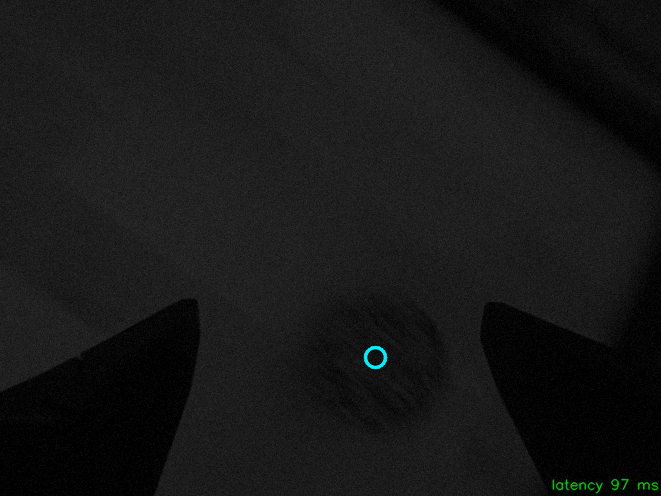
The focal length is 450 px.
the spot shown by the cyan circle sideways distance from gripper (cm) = right by 2.3
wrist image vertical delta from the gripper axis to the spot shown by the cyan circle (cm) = down by 6.6
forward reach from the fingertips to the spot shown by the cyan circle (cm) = 8.1
